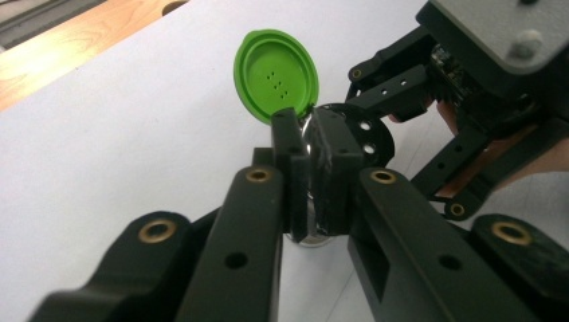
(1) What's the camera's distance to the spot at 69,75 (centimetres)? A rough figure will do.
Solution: I'd say 26 centimetres.
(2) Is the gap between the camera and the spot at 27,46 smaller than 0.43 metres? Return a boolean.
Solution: True
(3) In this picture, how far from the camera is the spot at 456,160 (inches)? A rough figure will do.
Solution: Maybe 5 inches.
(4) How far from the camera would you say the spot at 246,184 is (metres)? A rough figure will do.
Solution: That's 0.07 metres.
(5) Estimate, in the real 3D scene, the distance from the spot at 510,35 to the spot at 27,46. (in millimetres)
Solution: Somewhere around 409 millimetres.
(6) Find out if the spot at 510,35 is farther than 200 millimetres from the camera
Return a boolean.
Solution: False
